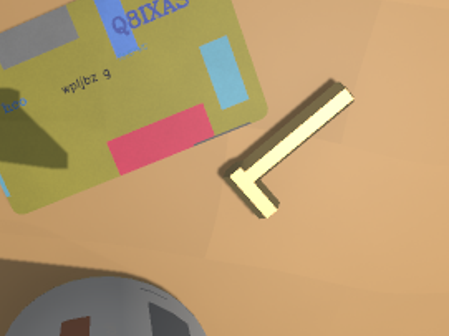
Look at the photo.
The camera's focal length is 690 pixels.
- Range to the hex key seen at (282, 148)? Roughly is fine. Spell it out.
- Twenty-two centimetres
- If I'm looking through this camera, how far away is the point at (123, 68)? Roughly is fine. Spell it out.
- Twenty-one centimetres
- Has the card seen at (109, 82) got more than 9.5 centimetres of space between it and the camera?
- Yes
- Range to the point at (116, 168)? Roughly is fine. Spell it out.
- Twenty-two centimetres
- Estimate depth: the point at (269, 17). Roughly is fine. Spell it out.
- Twenty-one centimetres
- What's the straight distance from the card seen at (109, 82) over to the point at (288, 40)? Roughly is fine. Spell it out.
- Five centimetres
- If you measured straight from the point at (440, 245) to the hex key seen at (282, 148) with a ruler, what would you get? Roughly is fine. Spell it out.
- Seven centimetres
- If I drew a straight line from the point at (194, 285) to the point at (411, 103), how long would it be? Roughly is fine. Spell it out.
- Nine centimetres
